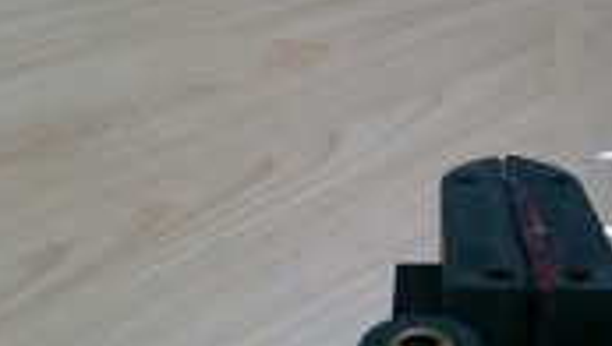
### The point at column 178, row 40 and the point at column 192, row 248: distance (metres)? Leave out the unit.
0.140

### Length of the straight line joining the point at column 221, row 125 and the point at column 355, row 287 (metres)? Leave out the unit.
0.103

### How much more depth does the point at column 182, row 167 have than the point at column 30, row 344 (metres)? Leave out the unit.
0.066

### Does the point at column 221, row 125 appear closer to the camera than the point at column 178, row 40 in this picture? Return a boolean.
True

